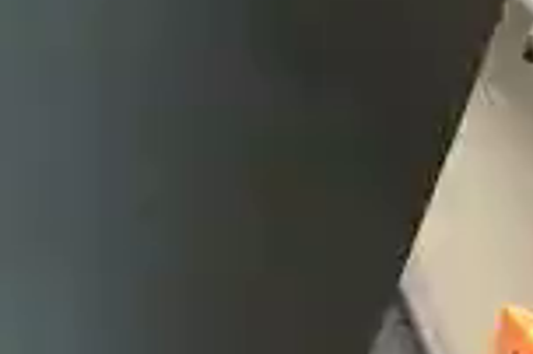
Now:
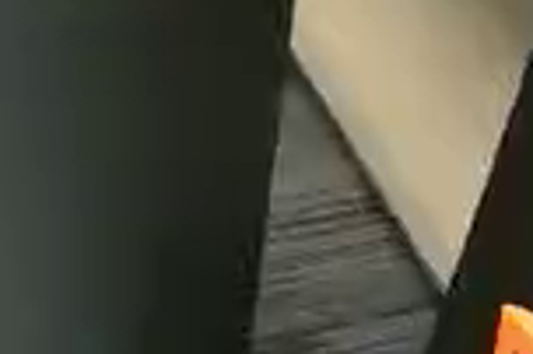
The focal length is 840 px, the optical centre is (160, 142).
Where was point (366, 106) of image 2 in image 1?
[452, 311]
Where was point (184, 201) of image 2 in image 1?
out of view
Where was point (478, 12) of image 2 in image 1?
out of view
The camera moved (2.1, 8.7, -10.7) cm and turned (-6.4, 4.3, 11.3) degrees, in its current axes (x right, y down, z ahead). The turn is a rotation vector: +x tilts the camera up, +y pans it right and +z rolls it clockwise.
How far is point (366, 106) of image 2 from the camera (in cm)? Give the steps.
In image 1: (452, 311)
Lens distortion: small
Without the rotation = (452, 311) rotated by (6.4, -4.3, -11.3) degrees = (397, 161)
Shift in y = 161 - 106 = 55 px
Pixels from centre = 161 - 142 = 19 px
Depth = (focal length * move down - pixels from centre * move ahead) / shift = (840 * 8.7 - 19 * (-10.7)) / 55 = (7308 - (-203.3)) / 55 = 7511.3 / 55 = 136.6 cm
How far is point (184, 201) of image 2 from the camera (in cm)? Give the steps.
In image 1: out of view, so can't triangulate
Estimated depth: about 71.0 cm
